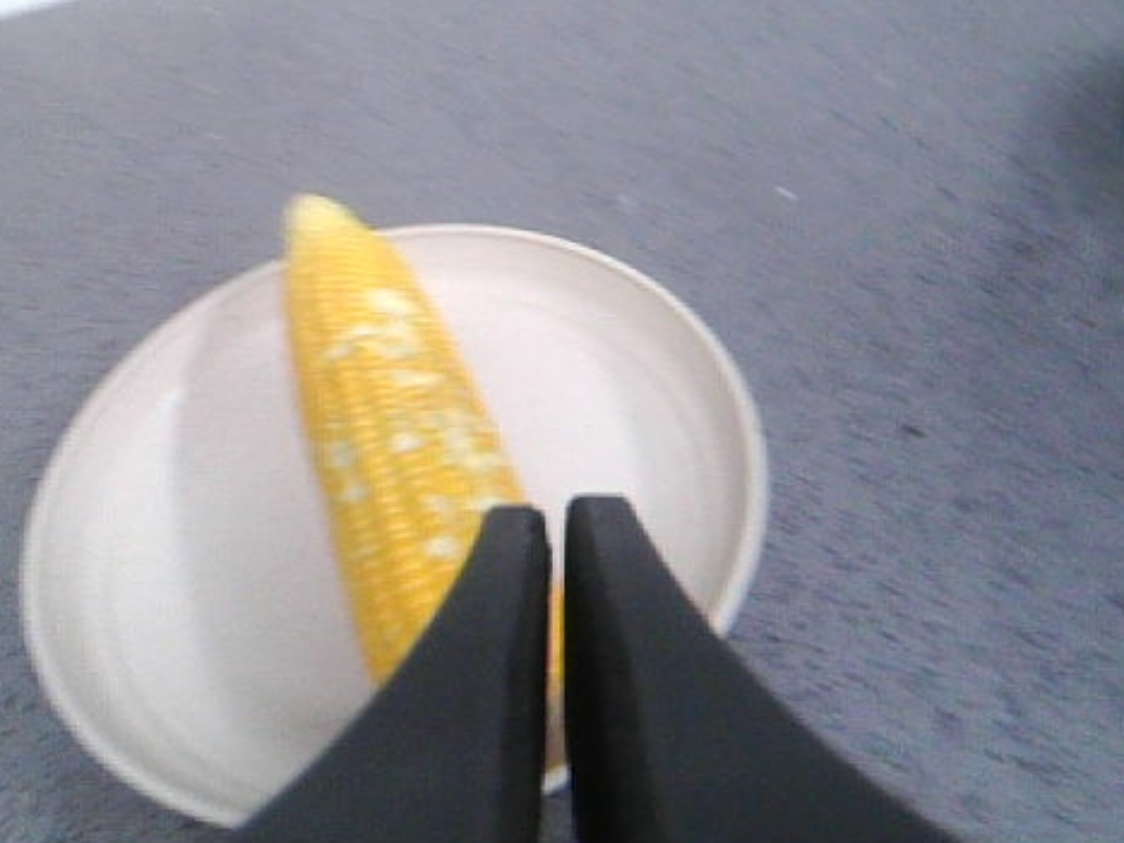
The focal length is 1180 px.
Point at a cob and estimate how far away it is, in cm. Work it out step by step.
Location: (411, 462)
Edge pixels: (311, 445), (481, 402)
Apparent size = √((481 − 311)² + (445 − 402)²) = 175 px
Real size ≈ 4.5 cm
Depth = focal length × real size ÷ apparent size = 1180 × 4.5 ÷ 175 = 30.3 cm
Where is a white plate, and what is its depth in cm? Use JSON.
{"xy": [186, 620], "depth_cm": 31.7}
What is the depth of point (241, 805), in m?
0.268
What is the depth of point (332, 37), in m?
0.524
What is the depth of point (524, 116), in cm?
46.7
